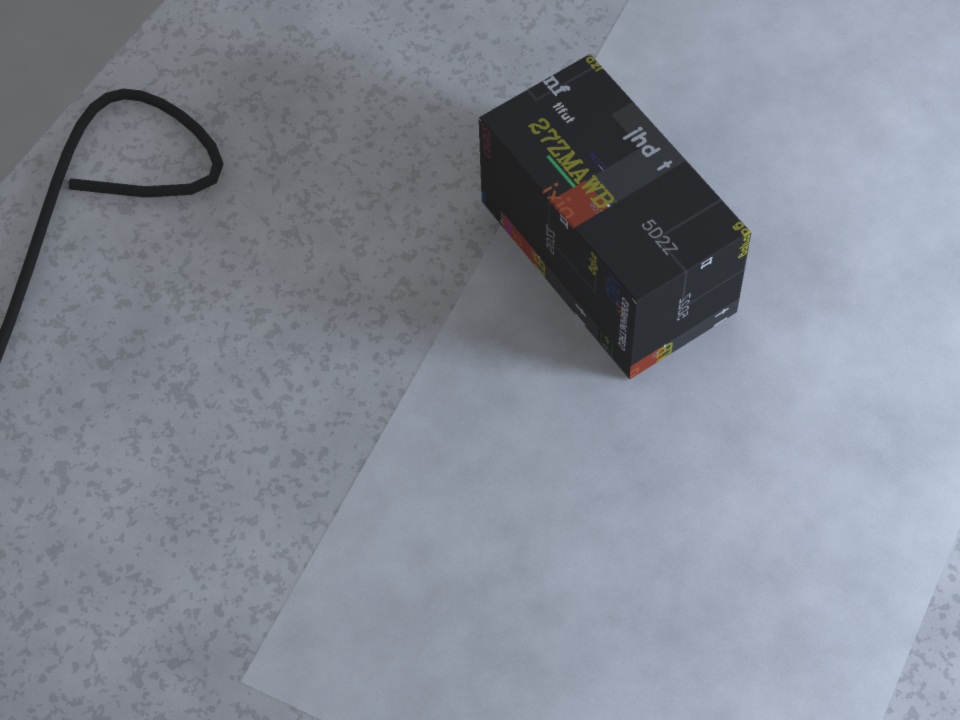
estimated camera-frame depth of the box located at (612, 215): 92.0 centimeters.
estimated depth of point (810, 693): 88.3 centimeters.
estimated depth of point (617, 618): 90.2 centimeters.
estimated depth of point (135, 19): 226.0 centimeters.
